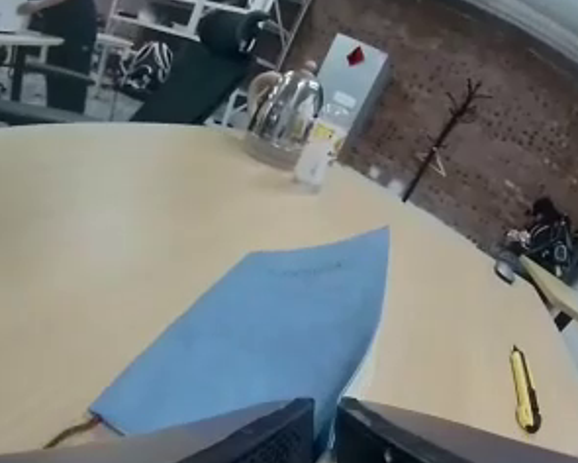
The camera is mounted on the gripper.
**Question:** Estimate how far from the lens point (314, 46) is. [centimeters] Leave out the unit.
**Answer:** 325.4

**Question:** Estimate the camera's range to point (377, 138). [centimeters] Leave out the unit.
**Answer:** 314.7

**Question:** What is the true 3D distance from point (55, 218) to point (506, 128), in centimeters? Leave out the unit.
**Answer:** 345.0

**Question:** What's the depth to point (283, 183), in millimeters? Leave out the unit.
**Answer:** 575

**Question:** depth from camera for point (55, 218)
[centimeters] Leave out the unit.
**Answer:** 25.0

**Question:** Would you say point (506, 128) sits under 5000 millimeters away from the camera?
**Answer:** yes

